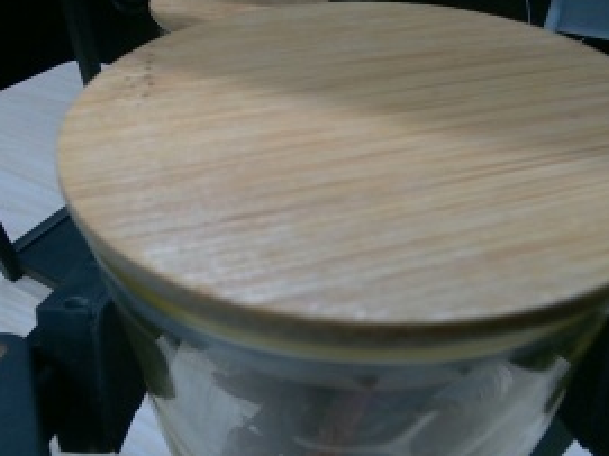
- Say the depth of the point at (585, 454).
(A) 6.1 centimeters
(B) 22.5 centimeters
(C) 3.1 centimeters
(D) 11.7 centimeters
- (B) 22.5 centimeters
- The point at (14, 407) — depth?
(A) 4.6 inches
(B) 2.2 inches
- (B) 2.2 inches
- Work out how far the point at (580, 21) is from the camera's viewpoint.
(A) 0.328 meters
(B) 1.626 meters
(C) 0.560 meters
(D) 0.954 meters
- (B) 1.626 meters
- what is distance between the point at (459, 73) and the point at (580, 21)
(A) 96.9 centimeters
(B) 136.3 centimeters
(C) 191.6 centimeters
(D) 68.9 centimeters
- (C) 191.6 centimeters
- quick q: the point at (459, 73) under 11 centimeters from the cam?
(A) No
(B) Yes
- (B) Yes
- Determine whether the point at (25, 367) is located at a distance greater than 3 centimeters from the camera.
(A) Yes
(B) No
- (A) Yes
